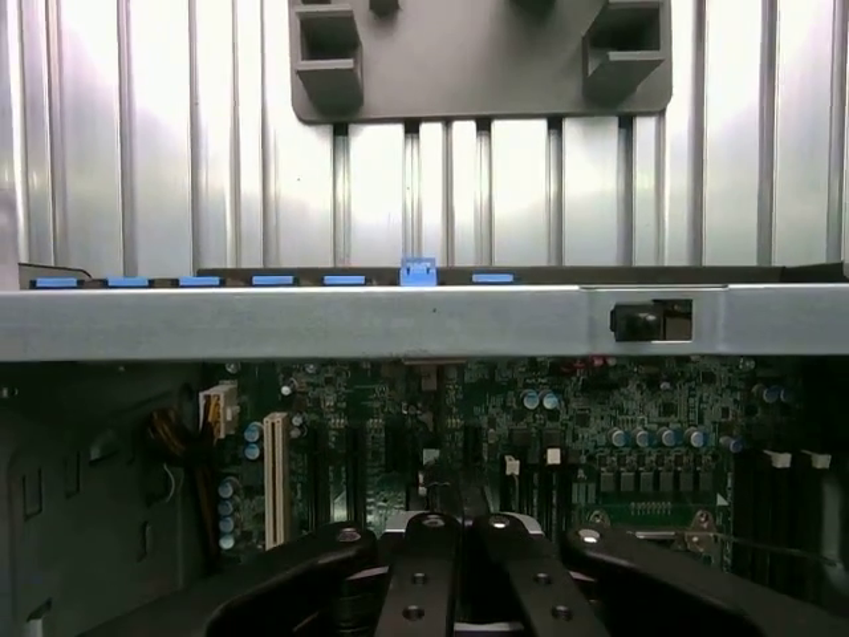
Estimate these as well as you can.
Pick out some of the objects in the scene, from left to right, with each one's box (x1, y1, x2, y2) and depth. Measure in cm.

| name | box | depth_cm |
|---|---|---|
| green motherboard | [210, 357, 797, 565] | 27.4 |
| gray plastic bracket | [289, 0, 673, 123] | 27.3 |

